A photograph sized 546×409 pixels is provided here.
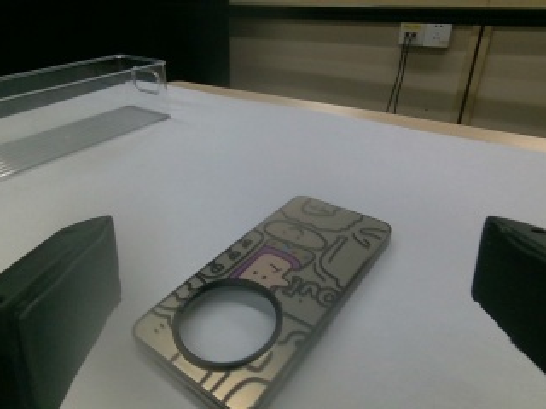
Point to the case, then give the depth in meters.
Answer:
(302, 247), 0.238 meters

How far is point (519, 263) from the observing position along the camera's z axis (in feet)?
0.258

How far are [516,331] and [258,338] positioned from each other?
134 mm

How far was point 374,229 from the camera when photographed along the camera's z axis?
25.5 centimetres

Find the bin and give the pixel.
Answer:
(29,109)

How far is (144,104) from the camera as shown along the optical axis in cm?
45.3

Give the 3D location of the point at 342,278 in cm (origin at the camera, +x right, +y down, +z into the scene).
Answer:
(4.0, 4.3, 21.4)

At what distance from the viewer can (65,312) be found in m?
0.066

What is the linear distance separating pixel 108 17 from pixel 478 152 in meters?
1.066

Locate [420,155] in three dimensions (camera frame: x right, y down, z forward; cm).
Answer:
(15.0, -4.9, 38.0)

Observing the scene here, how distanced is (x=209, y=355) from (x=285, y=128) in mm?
324

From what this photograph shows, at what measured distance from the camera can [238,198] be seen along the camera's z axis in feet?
1.034

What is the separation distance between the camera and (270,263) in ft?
0.740

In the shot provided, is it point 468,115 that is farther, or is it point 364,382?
point 468,115

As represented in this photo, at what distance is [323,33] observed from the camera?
155.5cm

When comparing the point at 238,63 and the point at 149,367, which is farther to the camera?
the point at 238,63

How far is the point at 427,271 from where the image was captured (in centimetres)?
23.2

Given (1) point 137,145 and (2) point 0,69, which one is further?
(2) point 0,69

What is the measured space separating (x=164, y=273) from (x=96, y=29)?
1.045m
